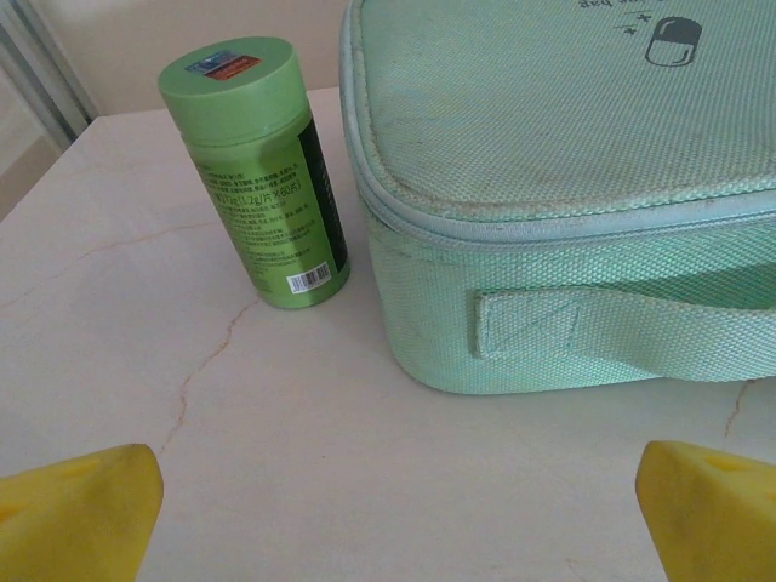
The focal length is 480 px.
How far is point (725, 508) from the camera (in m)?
0.070
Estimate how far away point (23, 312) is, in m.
0.256
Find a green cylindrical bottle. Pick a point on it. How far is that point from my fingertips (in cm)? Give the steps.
Where the fingertips would meet: pixel (396, 467), depth ≈ 9.4 cm
Green cylindrical bottle: pixel (235, 96), depth ≈ 15.4 cm
Ahead = object depth - fingertip depth = 15.4 - 9.4 = 6.0 cm
Right of the fingertips ≈ -5.1 cm
Down from the fingertips ≈ -9.8 cm
Distance = sqrt(ahead^2 + right^2 + down^2) = sqrt(6.0^2 + (-5.1)^2 + (-9.8)^2) = 12.6 cm
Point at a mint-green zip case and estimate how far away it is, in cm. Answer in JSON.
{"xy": [564, 158], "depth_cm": 13.3}
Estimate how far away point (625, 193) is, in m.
0.118
